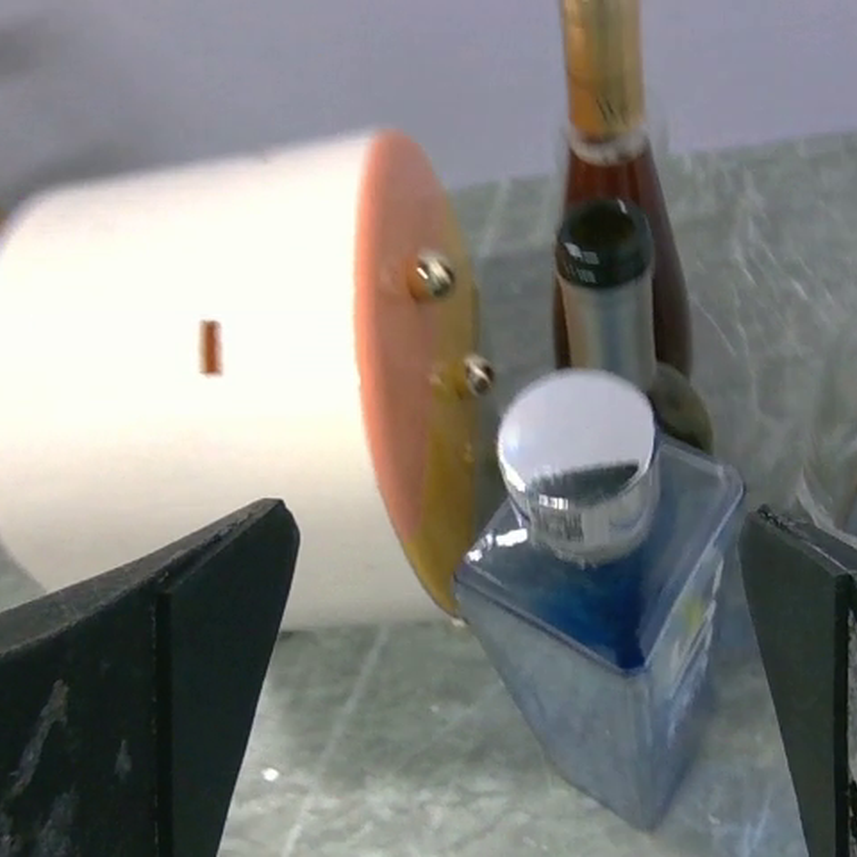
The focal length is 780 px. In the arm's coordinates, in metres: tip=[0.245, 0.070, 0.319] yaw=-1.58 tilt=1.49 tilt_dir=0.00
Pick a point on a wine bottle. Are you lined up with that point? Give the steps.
Wine bottle: at (613, 168)
Going straight down, the gripper lands at: (580, 714)
Gap right in the picture ≈ 0.024 m
Gap up in the picture ≈ 0.186 m
Picture right, in the arm's axes = (cos(yaw), sin(yaw)) = (cos(-1.58), sin(-1.58)) = (-0.009, -1.000)
Picture up, in the arm's axes = (-sin(yaw), cos(yaw)) = (1.000, -0.009)
Move = gap right * picture right + gap up * picture up = 0.024 * (-0.009, -1.000) + 0.186 * (1.000, -0.009) = (0.186, -0.026) m
New position = tip + move = (0.245, 0.070) + (0.186, -0.026) = (0.431, 0.044) m
Length of the move = sqrt(0.186^2 + (-0.026)^2) = 0.188 m
Lined up (within 0.02 m)? 0.188 >= 0.02, so no
